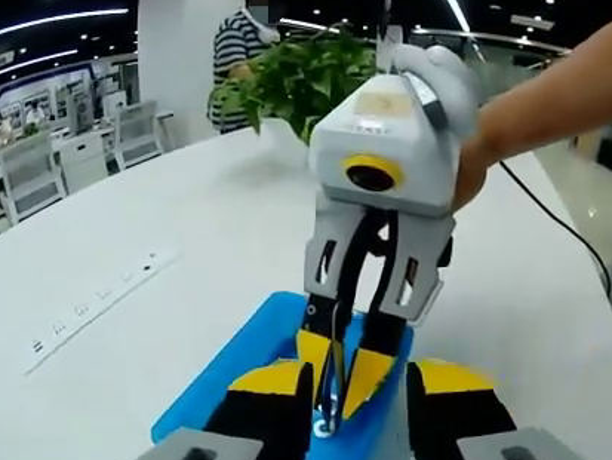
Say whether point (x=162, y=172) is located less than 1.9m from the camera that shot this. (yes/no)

yes

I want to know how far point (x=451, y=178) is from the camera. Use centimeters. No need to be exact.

Close to 14cm.

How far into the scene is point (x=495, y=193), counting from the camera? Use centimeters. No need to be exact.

It's roughly 57cm from the lens.

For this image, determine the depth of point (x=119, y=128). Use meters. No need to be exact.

Roughly 2.26m from the viewpoint.

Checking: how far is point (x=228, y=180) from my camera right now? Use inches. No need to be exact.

That's 28in.

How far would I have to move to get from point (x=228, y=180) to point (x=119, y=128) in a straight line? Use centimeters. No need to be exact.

Roughly 226cm in a straight line.

